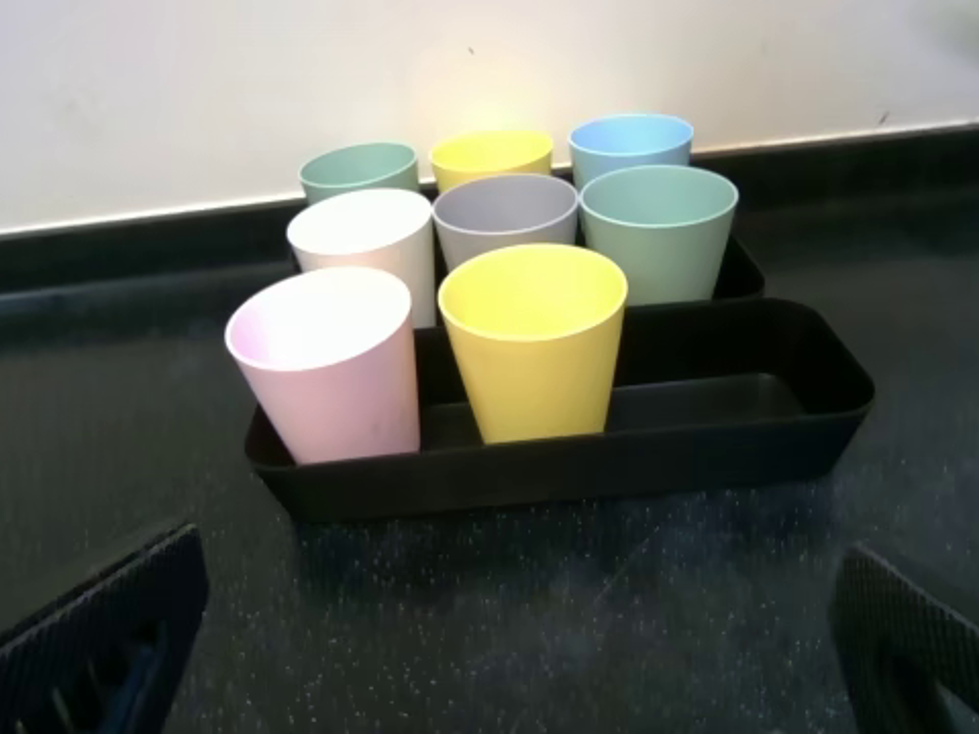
Edge to edge, the yellow cup at 531,296 spans 6.3cm.
The distance from the camera to the yellow cup at 531,296 is 29.8cm.
The green cup at 657,206 is approximately 6.8cm in width.
